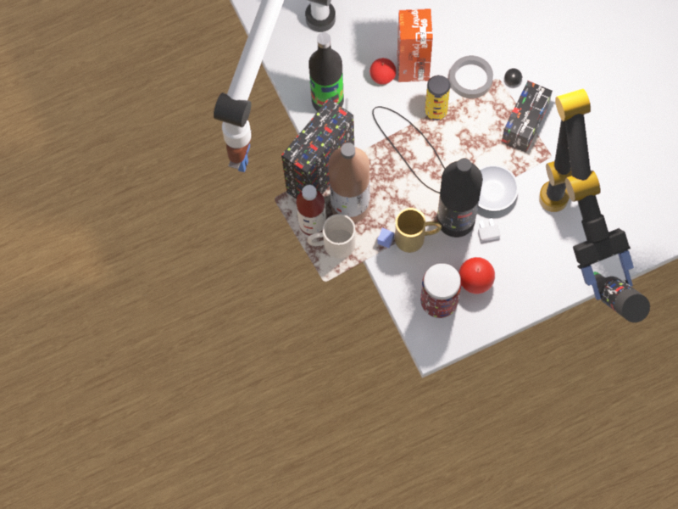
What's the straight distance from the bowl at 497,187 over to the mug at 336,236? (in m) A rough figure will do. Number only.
0.4

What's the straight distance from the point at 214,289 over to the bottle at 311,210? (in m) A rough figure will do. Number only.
1.1

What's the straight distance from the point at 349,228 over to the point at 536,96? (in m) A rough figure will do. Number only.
0.5

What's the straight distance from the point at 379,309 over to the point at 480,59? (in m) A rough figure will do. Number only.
1.0

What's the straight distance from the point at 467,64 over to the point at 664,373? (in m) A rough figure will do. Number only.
1.2

